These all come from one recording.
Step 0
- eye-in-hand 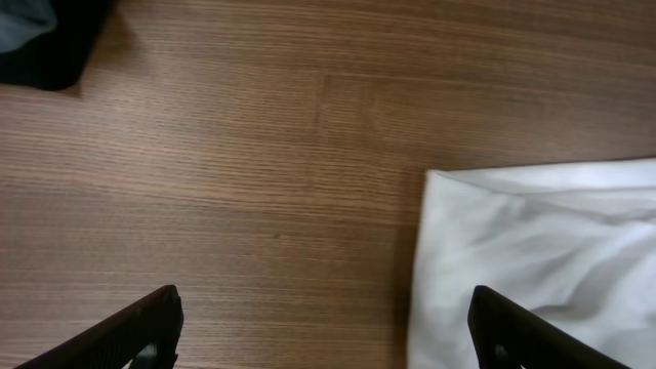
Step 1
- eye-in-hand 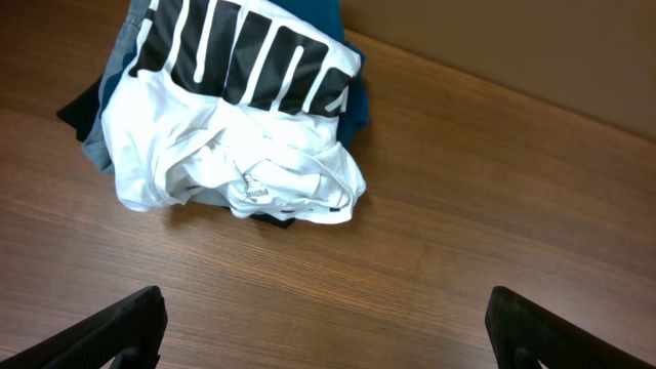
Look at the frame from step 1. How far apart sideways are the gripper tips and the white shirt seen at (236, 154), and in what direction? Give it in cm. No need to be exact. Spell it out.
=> left eight centimetres
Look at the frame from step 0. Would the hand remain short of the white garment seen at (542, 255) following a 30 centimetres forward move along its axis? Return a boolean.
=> false
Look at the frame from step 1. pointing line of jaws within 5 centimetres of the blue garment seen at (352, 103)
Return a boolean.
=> true
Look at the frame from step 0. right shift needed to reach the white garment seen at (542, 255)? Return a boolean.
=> true
